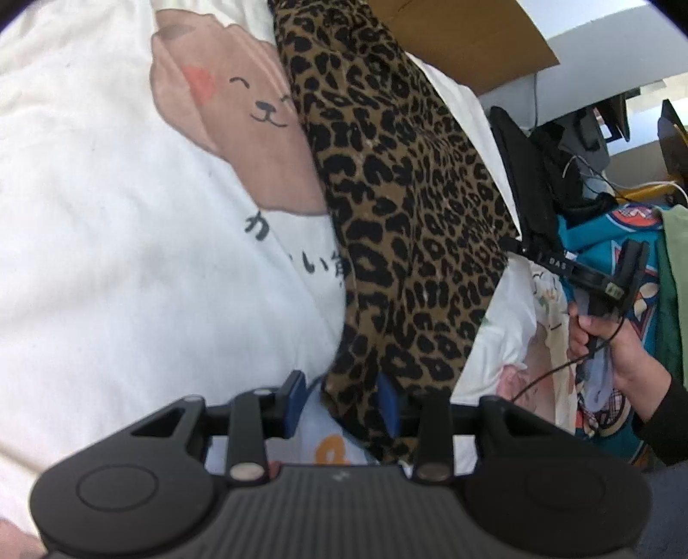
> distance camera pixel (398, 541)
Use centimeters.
4.0 cm
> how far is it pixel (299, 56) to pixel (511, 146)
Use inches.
14.4 in
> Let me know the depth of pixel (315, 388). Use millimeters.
156 mm
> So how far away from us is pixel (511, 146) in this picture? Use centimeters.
37.5 cm
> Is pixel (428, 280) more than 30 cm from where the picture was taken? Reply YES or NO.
NO
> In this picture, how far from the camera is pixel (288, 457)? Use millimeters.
139 mm
